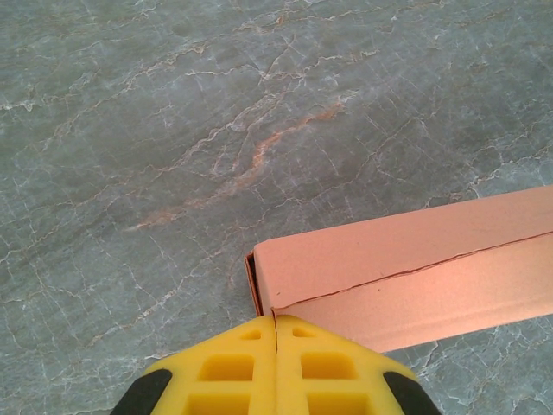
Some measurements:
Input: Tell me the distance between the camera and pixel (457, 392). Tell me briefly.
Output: The scene depth at pixel (457, 392) is 20.8 centimetres.
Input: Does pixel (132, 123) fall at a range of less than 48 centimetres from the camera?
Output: Yes.
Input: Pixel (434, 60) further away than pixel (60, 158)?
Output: Yes.
